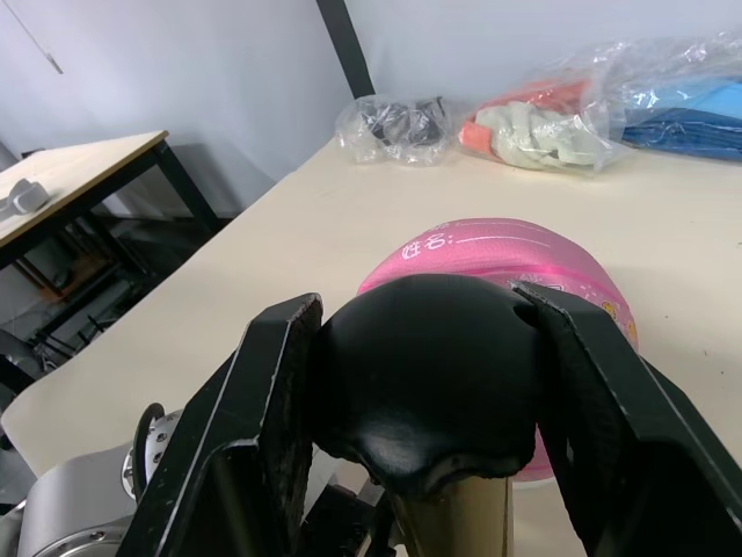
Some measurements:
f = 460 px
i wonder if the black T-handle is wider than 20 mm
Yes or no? yes
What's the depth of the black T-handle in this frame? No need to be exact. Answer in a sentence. From where the picture was taken, the black T-handle is about 70 mm away.
